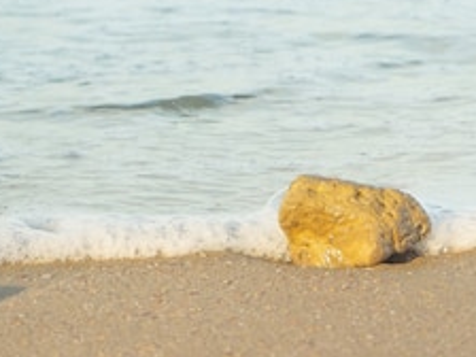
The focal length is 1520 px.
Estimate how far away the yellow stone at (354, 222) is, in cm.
363.1
